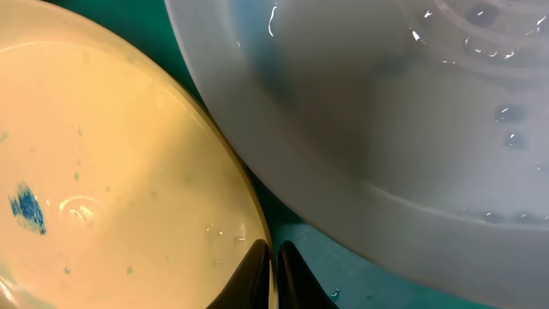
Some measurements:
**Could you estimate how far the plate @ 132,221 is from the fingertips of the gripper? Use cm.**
approximately 6.7 cm

